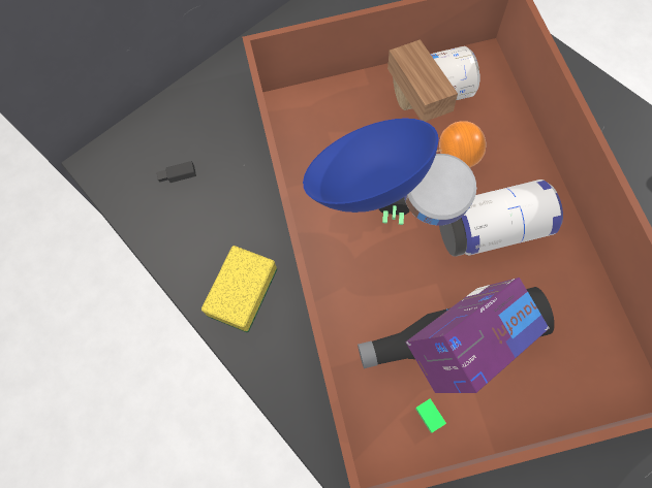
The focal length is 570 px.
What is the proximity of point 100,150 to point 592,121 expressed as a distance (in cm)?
69.1

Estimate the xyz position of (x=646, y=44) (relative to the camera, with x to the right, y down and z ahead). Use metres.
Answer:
(0.999, -0.622, 1.764)

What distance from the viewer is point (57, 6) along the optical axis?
66.5 centimetres

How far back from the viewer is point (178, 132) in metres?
0.862

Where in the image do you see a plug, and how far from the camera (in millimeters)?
(177, 172), 818 millimeters

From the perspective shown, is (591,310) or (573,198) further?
(573,198)

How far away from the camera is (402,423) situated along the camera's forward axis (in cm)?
69.2

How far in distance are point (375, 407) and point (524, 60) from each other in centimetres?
53.5

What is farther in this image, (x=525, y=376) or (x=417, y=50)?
(x=417, y=50)

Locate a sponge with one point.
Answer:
[240, 288]

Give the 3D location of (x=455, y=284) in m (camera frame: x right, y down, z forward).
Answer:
(0.171, 0.053, 0.753)

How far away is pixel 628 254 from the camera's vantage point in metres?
0.688

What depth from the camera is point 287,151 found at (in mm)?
838

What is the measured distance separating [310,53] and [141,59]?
247 millimetres

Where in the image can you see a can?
(443, 192)

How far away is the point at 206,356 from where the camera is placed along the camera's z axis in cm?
146.7

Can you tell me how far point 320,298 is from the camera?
753mm

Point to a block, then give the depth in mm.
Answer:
[422, 80], 737 mm

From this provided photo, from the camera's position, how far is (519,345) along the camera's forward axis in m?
0.588

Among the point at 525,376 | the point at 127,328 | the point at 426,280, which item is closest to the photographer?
the point at 525,376

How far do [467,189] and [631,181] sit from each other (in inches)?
11.26
